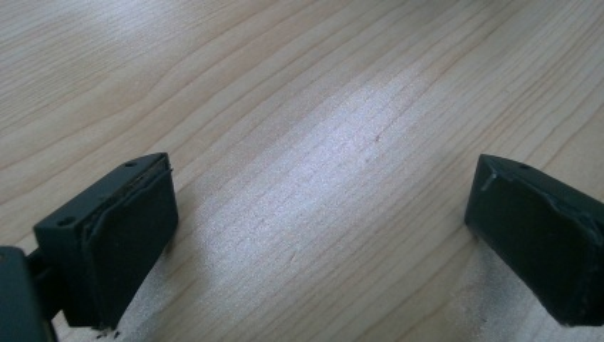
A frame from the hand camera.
Question: what is distance of the spot at [43, 83] to the camera
Tell me briefly.
Answer: That's 116 millimeters.

Question: Is the spot at [473, 270] nearer to the point the photo was taken from than the spot at [212, 20]? Answer yes or no.
Answer: yes

Question: The spot at [456, 90] — depth? Tell me briefly.
Answer: I'd estimate 119 millimeters.

